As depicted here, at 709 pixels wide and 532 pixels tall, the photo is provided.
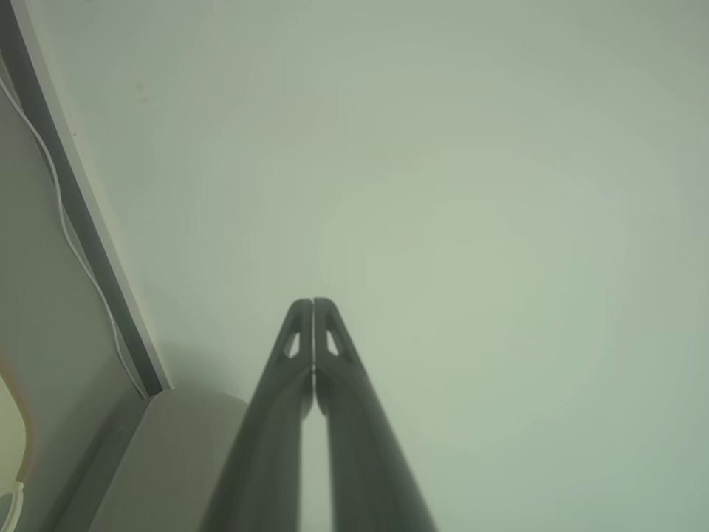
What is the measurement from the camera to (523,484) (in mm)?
1053

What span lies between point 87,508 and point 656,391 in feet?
3.969

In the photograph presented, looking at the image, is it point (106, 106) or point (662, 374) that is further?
point (662, 374)

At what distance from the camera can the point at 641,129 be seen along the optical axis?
61.0cm

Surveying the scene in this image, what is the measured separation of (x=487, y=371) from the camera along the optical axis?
0.845 m

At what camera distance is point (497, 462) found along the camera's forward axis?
1008 mm

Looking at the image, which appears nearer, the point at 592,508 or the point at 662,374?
the point at 662,374

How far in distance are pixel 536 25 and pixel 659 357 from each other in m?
0.739

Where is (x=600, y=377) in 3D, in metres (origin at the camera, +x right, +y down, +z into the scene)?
(0.561, 0.254, 0.848)

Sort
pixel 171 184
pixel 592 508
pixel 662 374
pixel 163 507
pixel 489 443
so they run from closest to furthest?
pixel 163 507 < pixel 171 184 < pixel 662 374 < pixel 489 443 < pixel 592 508

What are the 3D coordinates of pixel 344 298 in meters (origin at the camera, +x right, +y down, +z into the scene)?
(-0.020, 0.069, 0.762)

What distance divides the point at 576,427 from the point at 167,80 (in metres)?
1.177

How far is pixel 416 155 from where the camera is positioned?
2.062 ft

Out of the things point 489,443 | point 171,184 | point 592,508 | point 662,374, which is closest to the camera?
point 171,184

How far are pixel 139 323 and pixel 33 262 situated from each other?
26.6cm

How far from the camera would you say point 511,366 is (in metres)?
0.839

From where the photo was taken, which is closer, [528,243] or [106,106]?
[106,106]

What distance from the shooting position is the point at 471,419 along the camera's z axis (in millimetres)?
928

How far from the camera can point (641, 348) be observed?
0.806m

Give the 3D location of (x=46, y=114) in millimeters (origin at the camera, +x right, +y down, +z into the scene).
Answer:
(-521, -261, 558)

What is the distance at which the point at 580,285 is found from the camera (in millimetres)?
742

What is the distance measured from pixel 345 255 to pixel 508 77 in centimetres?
39.2

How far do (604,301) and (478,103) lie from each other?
1.567 ft
